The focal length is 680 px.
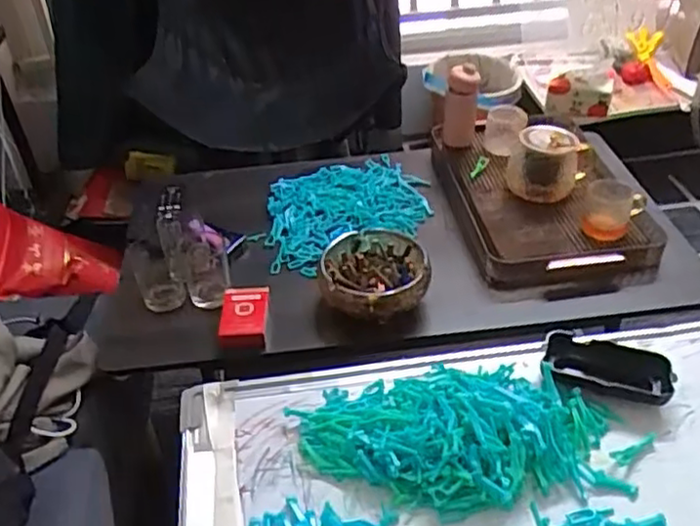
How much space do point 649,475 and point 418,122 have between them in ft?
4.812

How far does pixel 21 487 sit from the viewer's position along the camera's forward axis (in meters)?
0.728

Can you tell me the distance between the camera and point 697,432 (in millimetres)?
576

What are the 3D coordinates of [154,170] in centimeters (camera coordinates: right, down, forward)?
(-56.8, -26.8, 196.6)

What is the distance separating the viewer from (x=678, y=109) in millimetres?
1592

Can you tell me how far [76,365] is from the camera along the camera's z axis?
871mm

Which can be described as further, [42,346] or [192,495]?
[42,346]

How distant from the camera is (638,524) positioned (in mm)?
505

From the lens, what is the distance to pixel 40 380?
0.886 m

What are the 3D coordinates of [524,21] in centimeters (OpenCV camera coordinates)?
(44.8, -62.0, 174.6)

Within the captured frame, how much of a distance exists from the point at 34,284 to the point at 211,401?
954mm

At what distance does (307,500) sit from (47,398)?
0.486 meters

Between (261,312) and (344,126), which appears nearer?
(261,312)

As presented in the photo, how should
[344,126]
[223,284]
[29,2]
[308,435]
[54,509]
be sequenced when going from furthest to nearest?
[29,2]
[344,126]
[223,284]
[54,509]
[308,435]

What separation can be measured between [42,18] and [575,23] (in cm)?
144.7

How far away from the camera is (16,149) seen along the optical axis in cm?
181.3

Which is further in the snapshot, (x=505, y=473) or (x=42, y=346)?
(x=42, y=346)

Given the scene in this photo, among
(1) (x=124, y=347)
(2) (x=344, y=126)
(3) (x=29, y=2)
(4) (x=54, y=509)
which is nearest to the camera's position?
(4) (x=54, y=509)

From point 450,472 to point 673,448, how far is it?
0.640 ft

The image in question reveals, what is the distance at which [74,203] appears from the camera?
183.6cm

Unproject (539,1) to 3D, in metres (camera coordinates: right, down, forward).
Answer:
(0.499, -0.688, 1.792)

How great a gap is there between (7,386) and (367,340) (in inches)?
17.85

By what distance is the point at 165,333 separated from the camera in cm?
89.5
